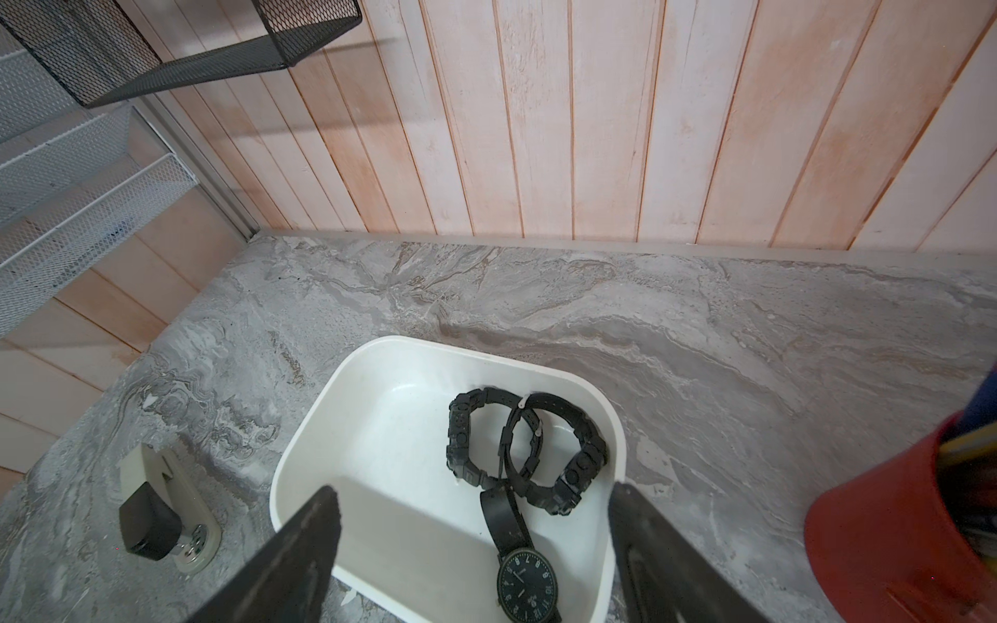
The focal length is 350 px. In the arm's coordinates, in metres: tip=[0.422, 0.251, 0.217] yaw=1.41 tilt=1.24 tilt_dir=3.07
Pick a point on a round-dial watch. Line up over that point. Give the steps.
Round-dial watch: pixel (521, 575)
Spot straight below the gripper: (551, 596)
Error right in the image ≈ -0.019 m
Error up in the image ≈ 0.011 m
Image right, in the arm's axes = (cos(yaw), sin(yaw)) = (cos(1.41), sin(1.41)) = (0.160, 0.987)
Image up, in the arm's axes = (-sin(yaw), cos(yaw)) = (-0.987, 0.160)
Move = error right × image right + error up × image up = -0.019 × (0.160, 0.987) + 0.011 × (-0.987, 0.160) = (-0.014, -0.017) m
New position = tip + move = (0.422, 0.251) + (-0.014, -0.017) = (0.408, 0.234) m
Distance to move = √((-0.014)² + (-0.017)²) = 0.022 m
Lined up before moving (within 0.02 m)? 0.022 ≥ 0.02, so no
